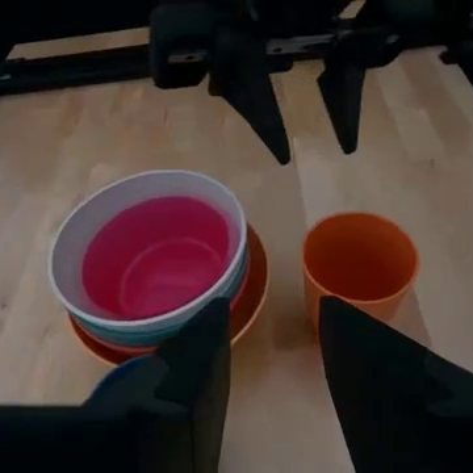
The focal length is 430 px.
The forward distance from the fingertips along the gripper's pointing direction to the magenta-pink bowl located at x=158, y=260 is 257mm.
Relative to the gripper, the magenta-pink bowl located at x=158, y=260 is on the left.
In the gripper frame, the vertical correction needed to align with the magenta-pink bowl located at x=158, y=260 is 93mm down.
